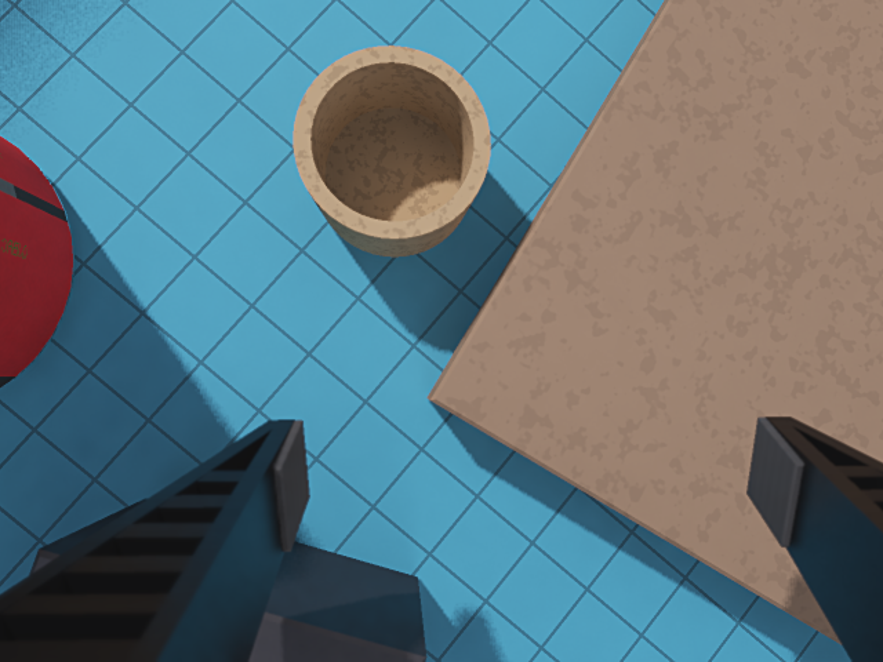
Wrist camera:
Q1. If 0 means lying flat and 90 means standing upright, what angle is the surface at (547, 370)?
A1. 0°

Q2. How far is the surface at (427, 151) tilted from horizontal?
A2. 0°

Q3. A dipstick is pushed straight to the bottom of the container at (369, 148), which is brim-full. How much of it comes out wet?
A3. 0.023 metres

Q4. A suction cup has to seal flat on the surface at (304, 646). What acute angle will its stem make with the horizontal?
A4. 90°

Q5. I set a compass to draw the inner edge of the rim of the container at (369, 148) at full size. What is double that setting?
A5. 0.033 metres

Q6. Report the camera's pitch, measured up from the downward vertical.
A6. 5°

